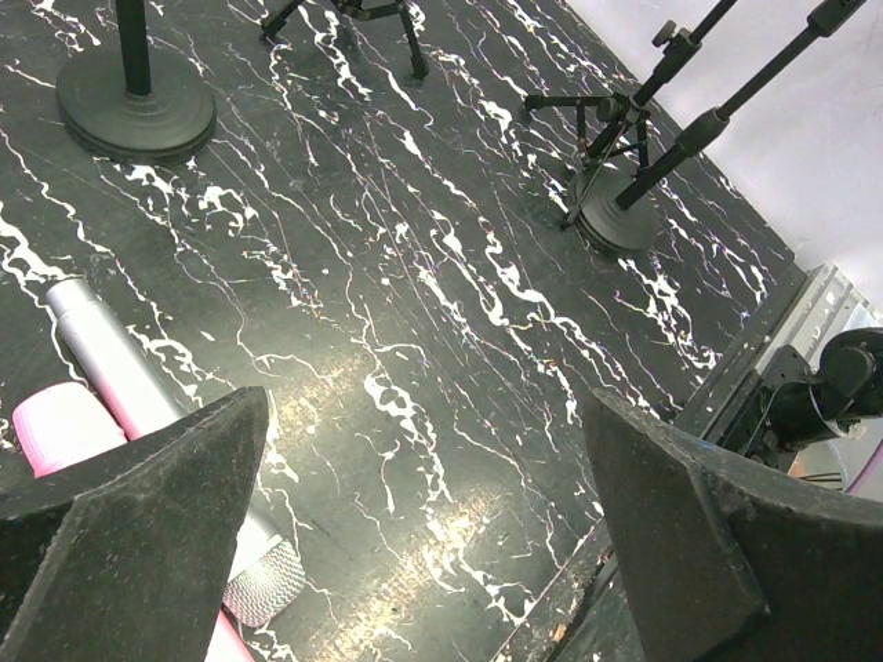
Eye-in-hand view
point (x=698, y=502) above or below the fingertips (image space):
Below
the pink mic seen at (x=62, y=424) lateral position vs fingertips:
Left by 19.4 cm
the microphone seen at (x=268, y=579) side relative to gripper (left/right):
Left
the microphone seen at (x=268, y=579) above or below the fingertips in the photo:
Below
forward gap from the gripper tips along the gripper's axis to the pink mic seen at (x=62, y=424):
6.4 cm
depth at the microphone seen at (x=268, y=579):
28.6 cm
